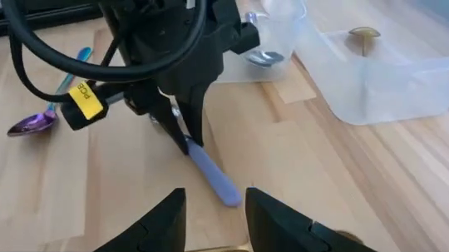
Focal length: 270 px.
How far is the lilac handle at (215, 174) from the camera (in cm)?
27.3
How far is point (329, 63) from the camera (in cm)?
35.7
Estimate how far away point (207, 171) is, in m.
0.26
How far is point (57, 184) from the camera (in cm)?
27.7
